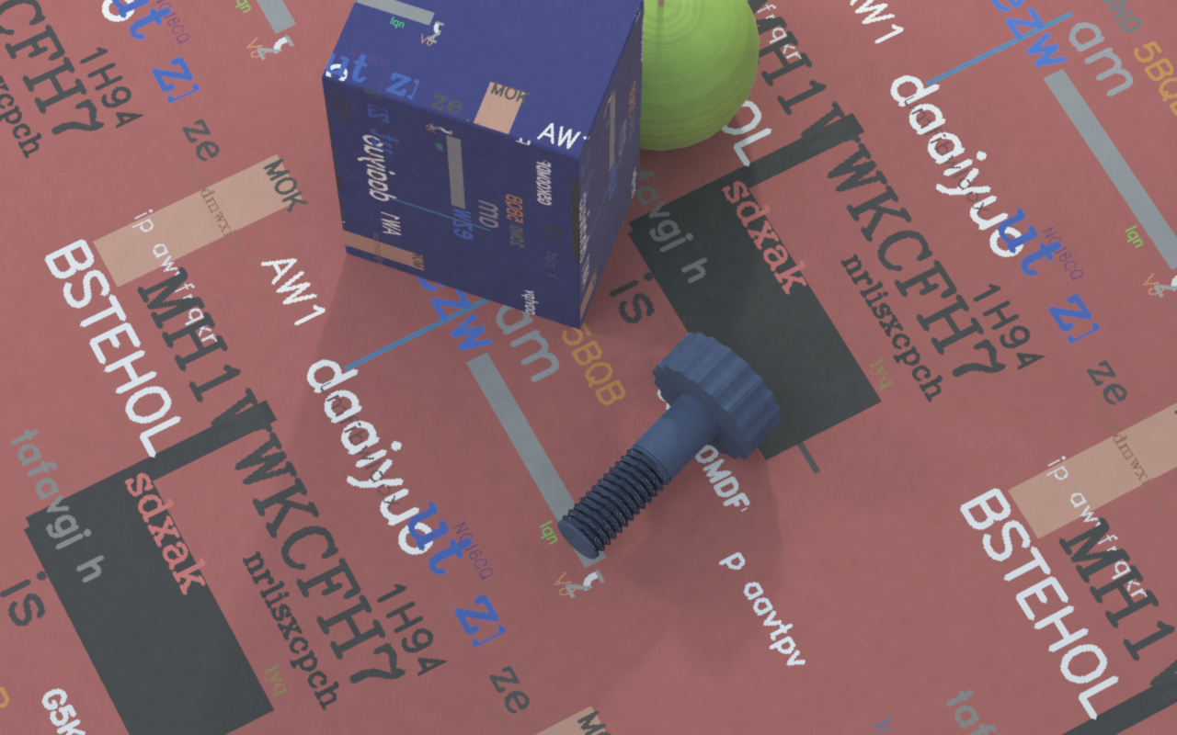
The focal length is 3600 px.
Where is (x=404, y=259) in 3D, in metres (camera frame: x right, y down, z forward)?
(-0.070, -0.041, 1.372)

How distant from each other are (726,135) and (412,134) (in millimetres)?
180

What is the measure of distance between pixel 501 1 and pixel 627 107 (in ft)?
0.23

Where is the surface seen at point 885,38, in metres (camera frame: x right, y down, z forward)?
(0.117, -0.130, 1.425)

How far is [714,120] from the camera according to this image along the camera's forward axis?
53.75 inches

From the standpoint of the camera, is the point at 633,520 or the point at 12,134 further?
the point at 12,134

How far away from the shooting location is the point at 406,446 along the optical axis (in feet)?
4.44

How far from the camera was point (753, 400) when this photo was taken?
4.324 feet

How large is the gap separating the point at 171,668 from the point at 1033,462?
1.082 ft

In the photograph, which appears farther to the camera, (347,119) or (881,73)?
(881,73)

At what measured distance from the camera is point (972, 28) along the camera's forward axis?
1.43 metres

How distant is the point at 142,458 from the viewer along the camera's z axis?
135.2 cm

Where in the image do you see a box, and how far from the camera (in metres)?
(488,142), 1.255 metres

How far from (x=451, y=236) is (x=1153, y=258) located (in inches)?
10.74

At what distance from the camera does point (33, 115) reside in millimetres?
1410

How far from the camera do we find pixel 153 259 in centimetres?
138.5

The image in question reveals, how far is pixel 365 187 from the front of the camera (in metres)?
1.32
